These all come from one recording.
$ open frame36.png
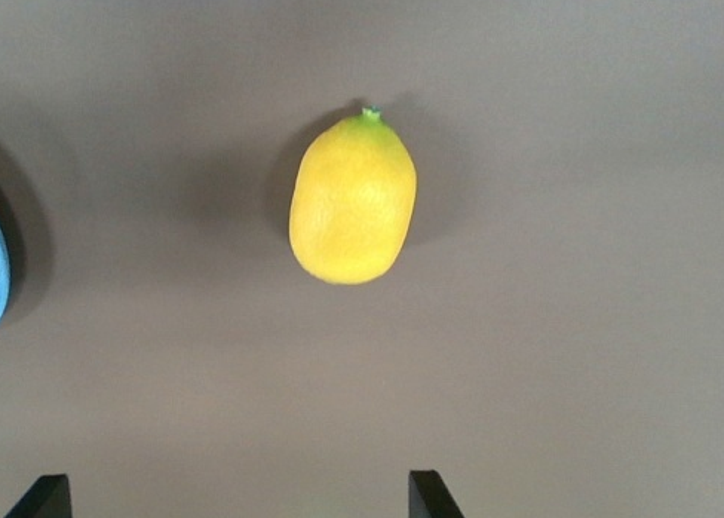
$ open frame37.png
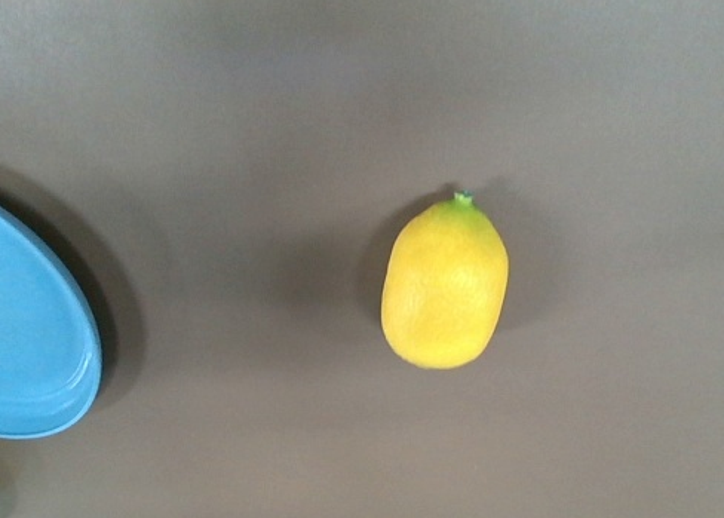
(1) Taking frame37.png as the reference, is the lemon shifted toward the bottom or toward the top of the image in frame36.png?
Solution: toward the top
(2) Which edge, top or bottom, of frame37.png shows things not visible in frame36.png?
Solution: top
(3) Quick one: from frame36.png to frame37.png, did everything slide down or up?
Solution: down
